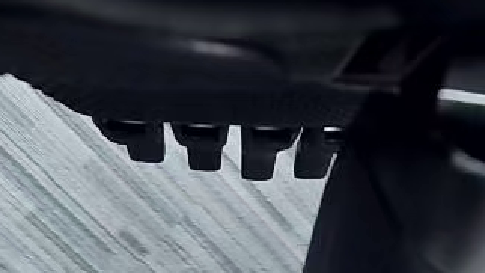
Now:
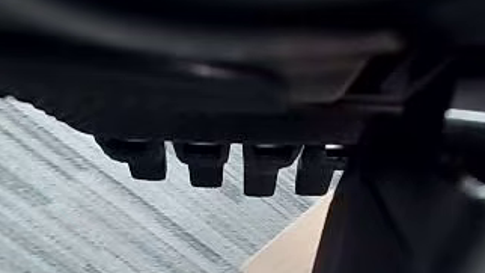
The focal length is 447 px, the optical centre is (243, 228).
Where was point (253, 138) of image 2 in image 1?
on the gripper
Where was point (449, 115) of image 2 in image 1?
moved
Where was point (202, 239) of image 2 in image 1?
[278, 209]
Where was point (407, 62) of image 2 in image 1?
on the gripper
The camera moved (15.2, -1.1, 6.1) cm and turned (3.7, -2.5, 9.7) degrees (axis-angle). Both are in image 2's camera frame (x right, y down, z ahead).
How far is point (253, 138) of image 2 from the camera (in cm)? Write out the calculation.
Match in image 1: it moves with the camera, so can't triangulate
Estimated depth ≈ 7.7 cm
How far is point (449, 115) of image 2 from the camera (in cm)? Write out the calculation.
Match in image 1: it moved, so can't triangulate
Estimated depth ≈ 4.8 cm
